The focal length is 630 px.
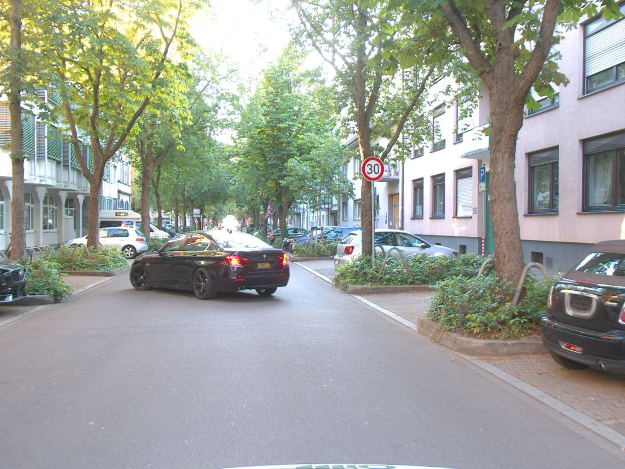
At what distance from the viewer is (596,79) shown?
1802cm

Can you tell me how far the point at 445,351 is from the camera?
26.2 feet

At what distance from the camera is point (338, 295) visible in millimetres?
14739

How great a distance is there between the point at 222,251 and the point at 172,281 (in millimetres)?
1981

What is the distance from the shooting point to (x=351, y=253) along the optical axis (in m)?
18.4

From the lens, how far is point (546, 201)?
19809mm

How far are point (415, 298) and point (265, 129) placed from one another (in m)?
27.2

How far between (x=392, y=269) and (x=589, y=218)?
567 centimetres

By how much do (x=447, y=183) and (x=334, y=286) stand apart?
12.7 meters

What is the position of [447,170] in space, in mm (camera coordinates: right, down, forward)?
(5986, -2686, 27937)

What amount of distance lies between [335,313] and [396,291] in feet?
12.5

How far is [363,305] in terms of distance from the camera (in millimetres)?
12785

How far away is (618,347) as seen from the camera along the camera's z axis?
19.2ft

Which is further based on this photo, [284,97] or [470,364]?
[284,97]

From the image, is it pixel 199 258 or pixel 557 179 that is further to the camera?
pixel 557 179

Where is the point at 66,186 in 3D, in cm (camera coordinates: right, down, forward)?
(-1414, -262, 3619)

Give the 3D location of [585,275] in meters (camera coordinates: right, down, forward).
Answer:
(2.87, 0.41, 6.63)

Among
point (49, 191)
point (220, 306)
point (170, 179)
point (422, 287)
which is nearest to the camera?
point (220, 306)

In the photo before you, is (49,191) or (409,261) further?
(49,191)

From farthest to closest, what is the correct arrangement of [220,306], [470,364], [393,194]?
[393,194]
[220,306]
[470,364]

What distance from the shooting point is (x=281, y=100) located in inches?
1564

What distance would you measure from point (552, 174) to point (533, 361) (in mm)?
13067

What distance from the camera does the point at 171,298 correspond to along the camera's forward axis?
13837mm
